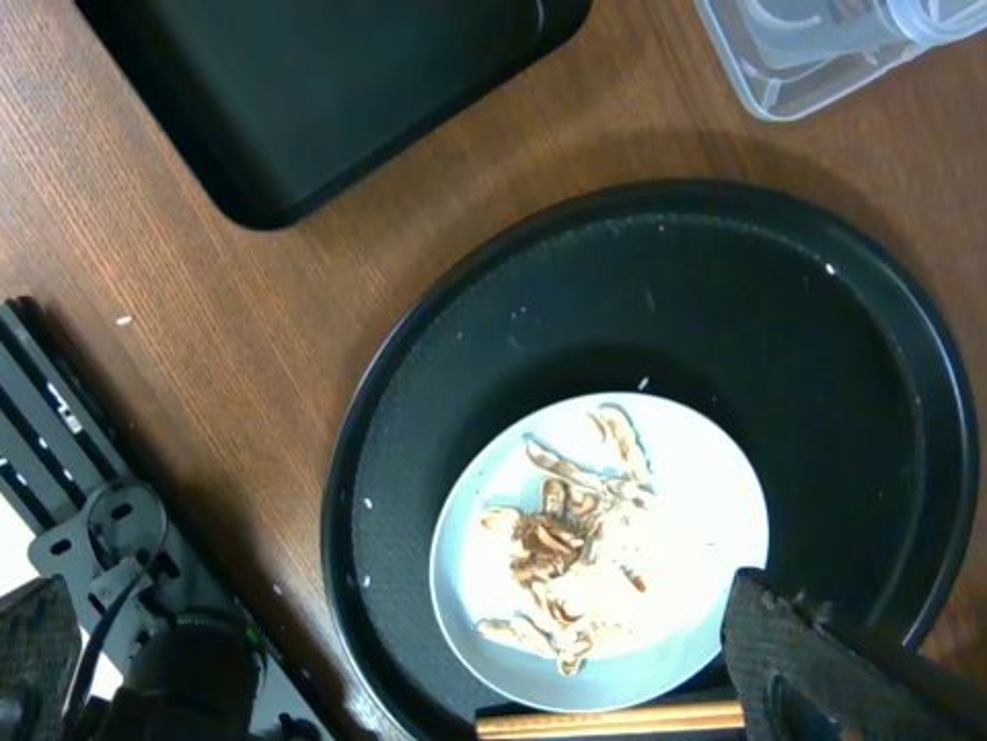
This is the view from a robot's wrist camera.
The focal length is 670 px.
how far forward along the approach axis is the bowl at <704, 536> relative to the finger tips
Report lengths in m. 0.229 m
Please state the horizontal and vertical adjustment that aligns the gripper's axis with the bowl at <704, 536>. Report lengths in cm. 16.9 cm to the right / 17.8 cm down
